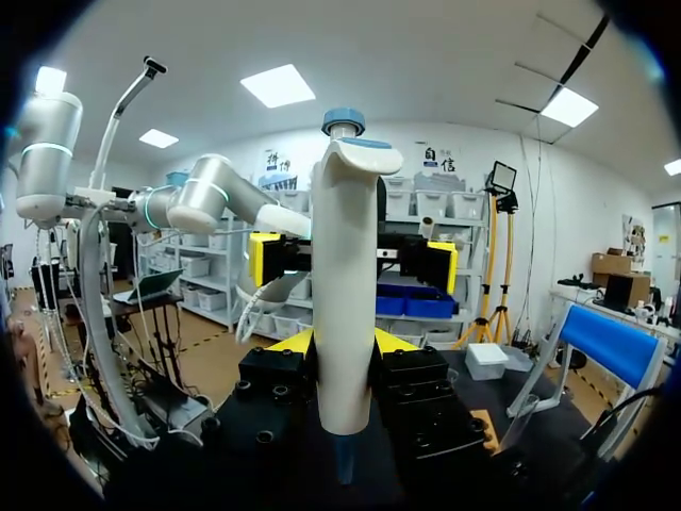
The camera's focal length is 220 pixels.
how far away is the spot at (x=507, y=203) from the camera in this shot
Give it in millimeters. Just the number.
1663

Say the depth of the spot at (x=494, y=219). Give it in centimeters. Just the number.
153.9

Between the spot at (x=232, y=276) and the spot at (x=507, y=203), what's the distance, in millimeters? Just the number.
3196

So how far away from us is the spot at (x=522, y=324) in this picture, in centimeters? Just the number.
193.2

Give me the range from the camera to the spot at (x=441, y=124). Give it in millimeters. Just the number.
2200

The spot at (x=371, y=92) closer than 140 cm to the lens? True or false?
False

